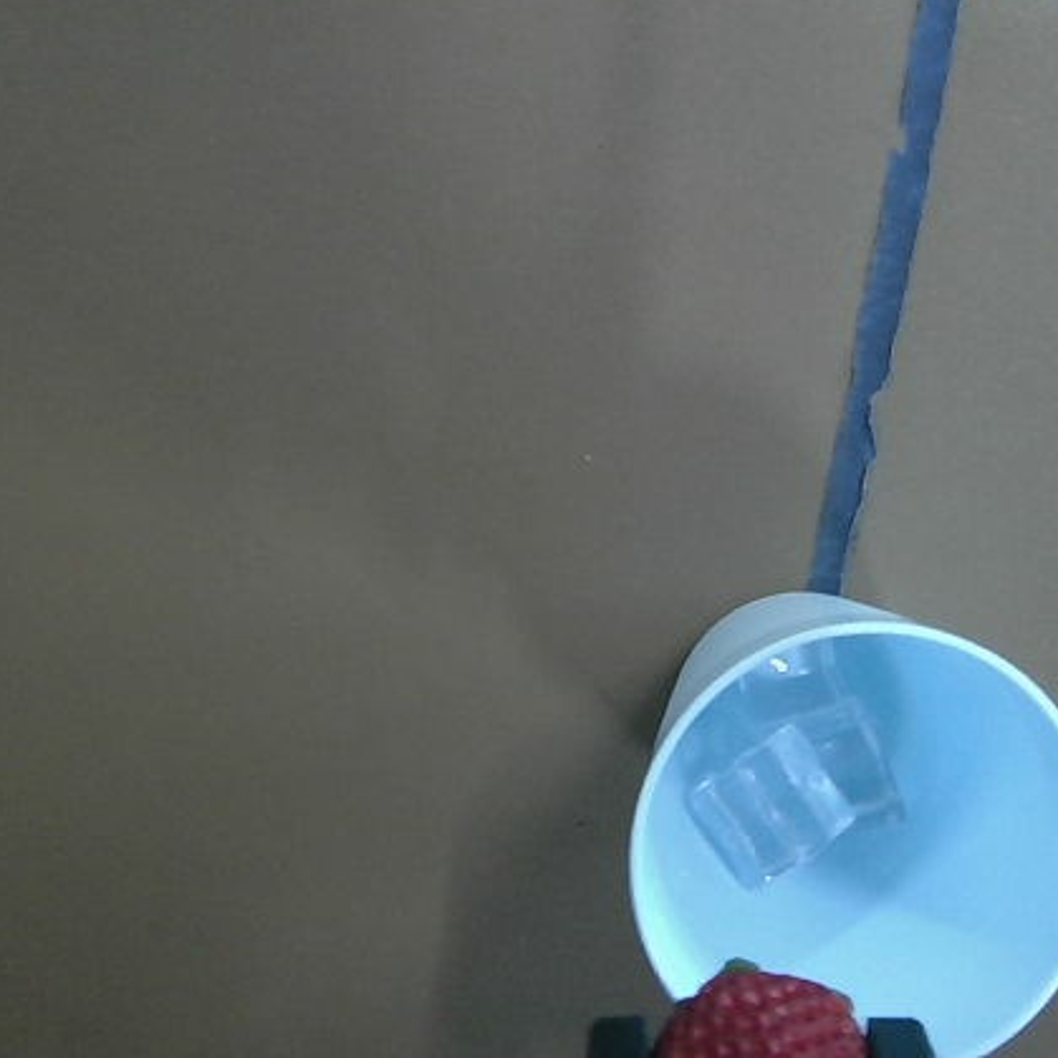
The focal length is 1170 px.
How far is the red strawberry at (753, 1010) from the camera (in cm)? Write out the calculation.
Real span ~ 2.2 cm
Edge pixels: (675, 1010), (849, 1010)
Span in pixels = 849 - 675 = 174 px
Distance from the camera = focal length * real span / span in pixels = 1170 * 2.2 / 174 = 14.8 cm
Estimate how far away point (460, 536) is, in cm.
26.6
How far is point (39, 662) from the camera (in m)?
0.264
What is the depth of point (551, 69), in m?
0.260
